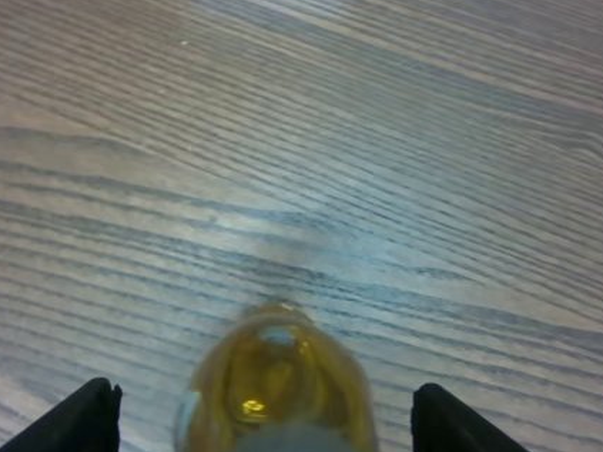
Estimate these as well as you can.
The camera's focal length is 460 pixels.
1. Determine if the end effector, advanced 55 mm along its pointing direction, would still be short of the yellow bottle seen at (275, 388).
Yes.
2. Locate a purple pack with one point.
I don't see the purple pack anywhere in the frame.
